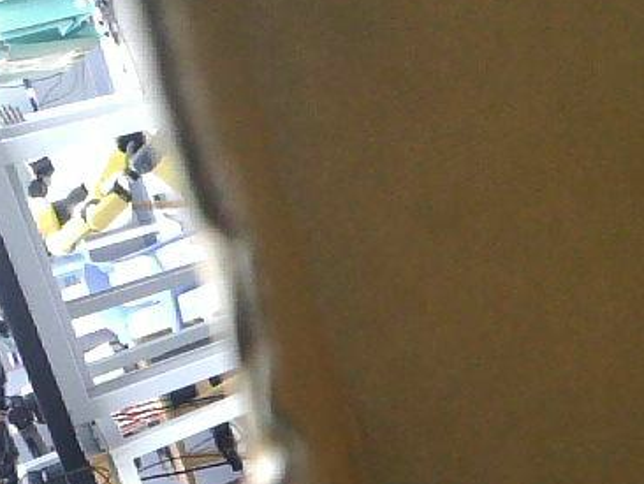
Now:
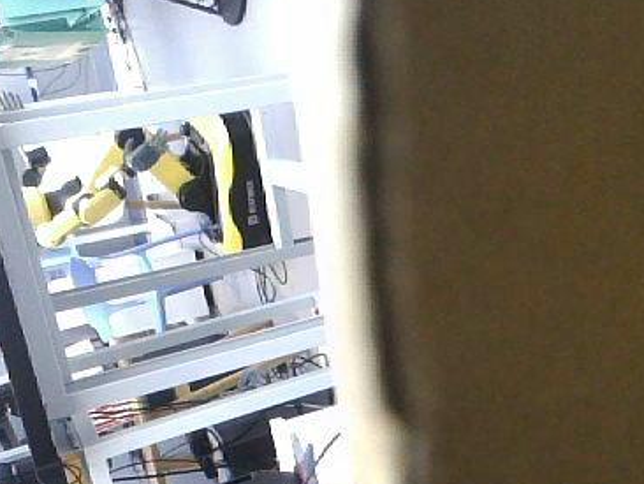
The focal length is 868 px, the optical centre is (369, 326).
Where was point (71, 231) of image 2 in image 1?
[81, 237]
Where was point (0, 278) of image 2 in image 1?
[15, 291]
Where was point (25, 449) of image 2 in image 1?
[54, 456]
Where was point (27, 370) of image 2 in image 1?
[49, 378]
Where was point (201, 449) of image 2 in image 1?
[225, 443]
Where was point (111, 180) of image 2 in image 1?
[116, 184]
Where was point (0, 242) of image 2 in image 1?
[12, 255]
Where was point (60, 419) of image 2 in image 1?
[85, 424]
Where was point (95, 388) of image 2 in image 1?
[118, 390]
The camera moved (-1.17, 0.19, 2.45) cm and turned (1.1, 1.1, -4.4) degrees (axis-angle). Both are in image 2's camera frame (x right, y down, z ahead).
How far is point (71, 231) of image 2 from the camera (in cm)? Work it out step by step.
In image 1: (81, 237)
Lens distortion: small
Corrected for the turn = (81, 237) rotated by (-1.1, -1.1, 4.4) degrees = (70, 231)
Disparity in x = 70 - 71 = -1 px, too small to triangulate
Estimated depth ≈ 442.2 cm
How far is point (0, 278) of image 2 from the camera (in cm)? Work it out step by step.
In image 1: (15, 291)
Lens distortion: small
Corrected for the turn = (15, 291) rotated by (-1.1, -1.1, 4.4) degrees = (-1, 280)
Disparity in y = 280 - 278 = 2 px, too small to triangulate
Estimated depth ≈ 210.5 cm
